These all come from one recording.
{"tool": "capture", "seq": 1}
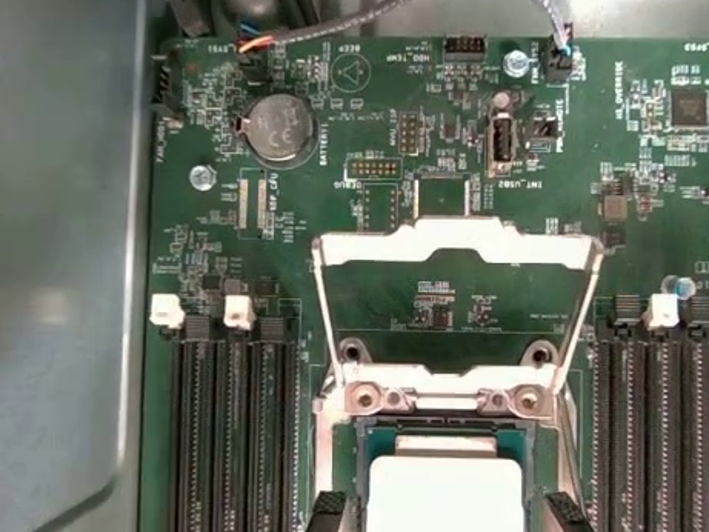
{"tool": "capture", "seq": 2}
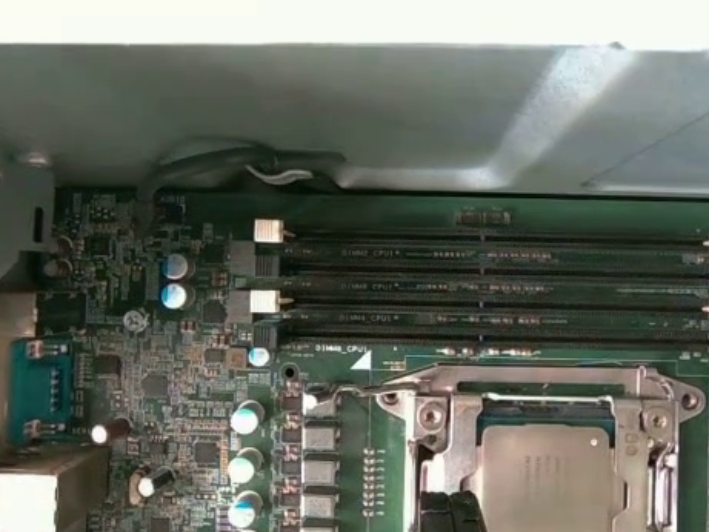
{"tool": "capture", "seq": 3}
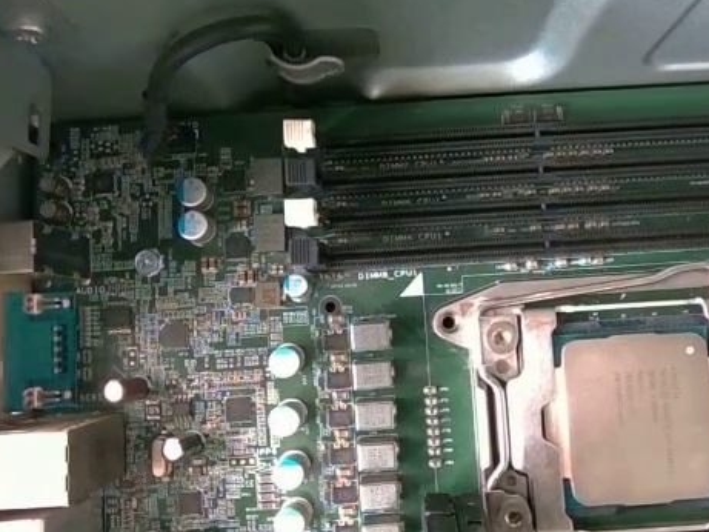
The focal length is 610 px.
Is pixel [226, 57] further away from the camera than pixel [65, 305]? Nope
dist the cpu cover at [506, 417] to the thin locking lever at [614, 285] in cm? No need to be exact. 5 centimetres
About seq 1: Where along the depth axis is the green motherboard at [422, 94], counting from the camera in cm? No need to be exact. 18 centimetres
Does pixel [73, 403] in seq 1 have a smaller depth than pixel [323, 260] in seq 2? Yep
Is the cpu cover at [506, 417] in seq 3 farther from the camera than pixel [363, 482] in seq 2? Nope
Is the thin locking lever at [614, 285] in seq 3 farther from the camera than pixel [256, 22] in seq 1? Nope
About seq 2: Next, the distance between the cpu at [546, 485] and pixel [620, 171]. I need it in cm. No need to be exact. 10 centimetres
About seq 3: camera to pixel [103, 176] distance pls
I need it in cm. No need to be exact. 18 centimetres
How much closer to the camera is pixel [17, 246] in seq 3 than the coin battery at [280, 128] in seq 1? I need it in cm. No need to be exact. 3 centimetres
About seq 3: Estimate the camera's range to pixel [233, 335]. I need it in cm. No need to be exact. 17 centimetres
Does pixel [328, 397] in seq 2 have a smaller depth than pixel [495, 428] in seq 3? Nope
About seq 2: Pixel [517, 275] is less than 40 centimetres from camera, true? Yep
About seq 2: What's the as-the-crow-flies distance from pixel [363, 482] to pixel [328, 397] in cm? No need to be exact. 3 centimetres
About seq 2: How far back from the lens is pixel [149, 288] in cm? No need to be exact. 20 centimetres
